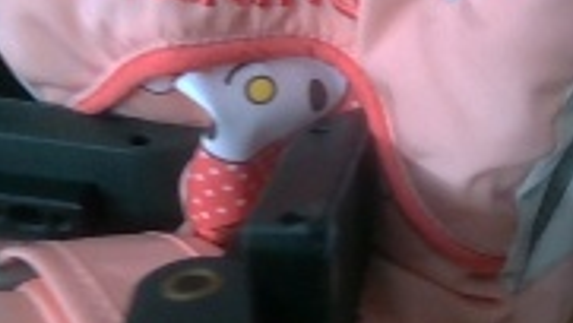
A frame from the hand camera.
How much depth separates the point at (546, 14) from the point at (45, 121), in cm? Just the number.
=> 2.4
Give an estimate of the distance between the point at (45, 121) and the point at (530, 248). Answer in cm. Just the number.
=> 6.6
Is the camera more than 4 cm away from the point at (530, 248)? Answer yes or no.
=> Yes
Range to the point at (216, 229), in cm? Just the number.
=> 9.7
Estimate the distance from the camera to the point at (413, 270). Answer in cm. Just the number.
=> 9.1
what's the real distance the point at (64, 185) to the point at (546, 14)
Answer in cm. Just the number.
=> 6.5
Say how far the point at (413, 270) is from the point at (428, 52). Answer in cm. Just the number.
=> 2.9
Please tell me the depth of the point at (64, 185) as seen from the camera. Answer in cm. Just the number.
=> 9.7
